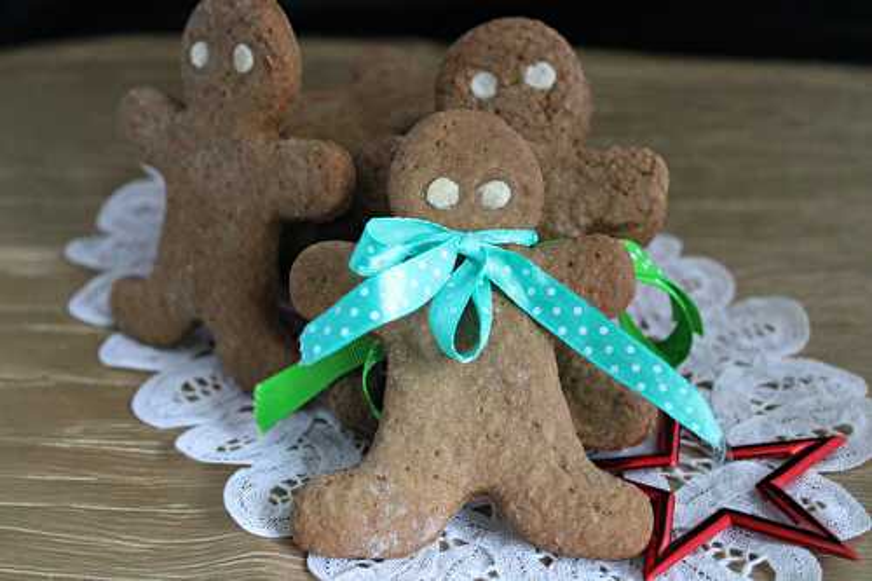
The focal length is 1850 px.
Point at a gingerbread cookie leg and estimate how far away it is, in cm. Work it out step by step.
Position in the image: (377, 508)
Edge pixels: (295, 527), (461, 489)
Span in the image = √((461 - 295)² + (527 - 489)²) = 170 px
Real span ≈ 3.9 cm
Depth = focal length × real span / span in the image = 1850 × 3.9 / 170 = 42.4 cm
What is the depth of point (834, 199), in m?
0.61
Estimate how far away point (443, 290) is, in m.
0.43
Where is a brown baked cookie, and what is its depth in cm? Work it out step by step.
Position in the image: (483, 395)
Edge pixels: (435, 538), (470, 112)
Span in the image = √((470 - 435)² + (538 - 112)²) = 427 px
Real span ≈ 10.0 cm
Depth = focal length × real span / span in the image = 1850 × 10.0 / 427 = 43.3 cm
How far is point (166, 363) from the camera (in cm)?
51.4
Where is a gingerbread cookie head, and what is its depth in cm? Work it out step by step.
Position in the image: (518, 79)
Edge pixels: (449, 53), (592, 107)
Span in the image = √((592 - 449)² + (107 - 53)²) = 153 px
Real span ≈ 3.9 cm
Depth = focal length × real span / span in the image = 1850 × 3.9 / 153 = 47.2 cm
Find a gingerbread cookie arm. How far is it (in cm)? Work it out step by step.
Position in the image: (606, 194)
Edge pixels: (546, 199), (668, 187)
Span in the image = √((668 - 546)² + (199 - 187)²) = 123 px
Real span ≈ 3.0 cm
Depth = focal length × real span / span in the image = 1850 × 3.0 / 123 = 45.1 cm
